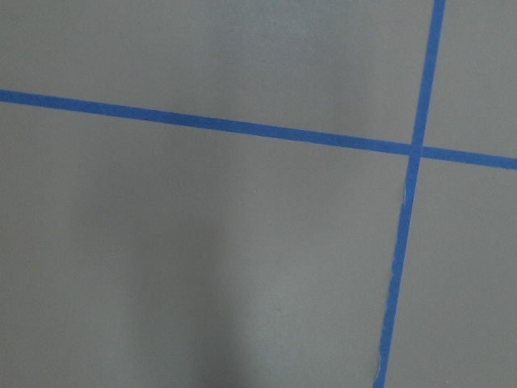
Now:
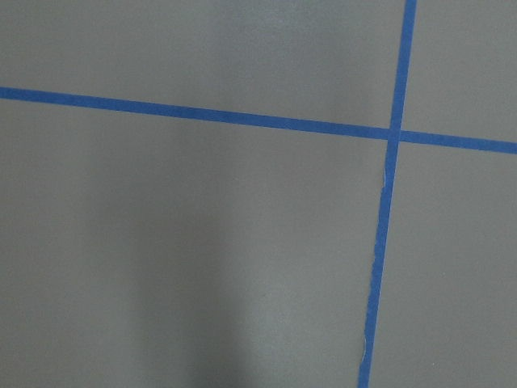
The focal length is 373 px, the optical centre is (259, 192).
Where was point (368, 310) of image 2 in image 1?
[384, 327]
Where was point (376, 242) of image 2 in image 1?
[394, 258]
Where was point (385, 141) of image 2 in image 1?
[406, 157]
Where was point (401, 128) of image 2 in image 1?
[424, 144]
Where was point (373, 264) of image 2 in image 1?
[390, 281]
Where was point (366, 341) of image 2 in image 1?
[381, 358]
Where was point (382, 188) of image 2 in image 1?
[402, 204]
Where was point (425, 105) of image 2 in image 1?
[447, 121]
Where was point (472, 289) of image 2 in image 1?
[489, 308]
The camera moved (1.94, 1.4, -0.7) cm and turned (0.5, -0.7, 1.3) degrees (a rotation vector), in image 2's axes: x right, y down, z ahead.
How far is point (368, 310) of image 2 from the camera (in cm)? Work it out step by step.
Same point in image 1: (384, 327)
Lens distortion: small
Corrected for the turn = (384, 327) rotated by (-0.5, 0.7, -1.3) degrees = (393, 328)
Shift in x = 393 − 368 = 25 px
Pixels from centre = 393 − 259 = 134 px
Depth = (focal length × move right − pixels from centre × move ahead) / shift = (373 × 1.94 − 134 × (-0.7)) / 25 = (723.62 − (-93.8)) / 25 = 817.42 / 25 = 32.7 cm
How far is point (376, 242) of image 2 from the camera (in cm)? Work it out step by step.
Same point in image 1: (394, 258)
Lens distortion: small
Corrected for the turn = (394, 258) rotated by (-0.5, 0.7, -1.3) degrees = (401, 259)
Shift in x = 401 − 376 = 25 px
Pixels from centre = 401 − 259 = 142 px
Depth = (focal length × move right − pixels from centre × move ahead) / shift = (373 × 1.94 − 142 × (-0.7)) / 25 = (723.62 − (-99.4)) / 25 = 823.02 / 25 = 32.9 cm
